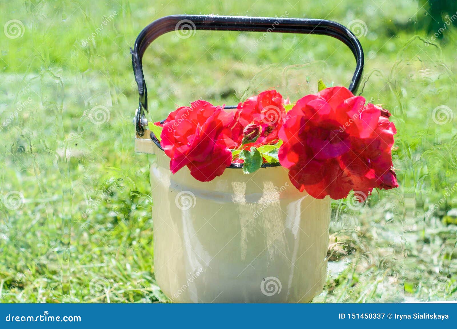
From the image, the width of the white enamel bucket at 236,204 is estimated at 166 millimeters.
The range from the camera to the white enamel bucket at 236,204 is 651 millimeters.
In terms of distance to the camera, between the black metal handle at 236,26 and the red rose at 337,145 the larger belongs to the black metal handle.
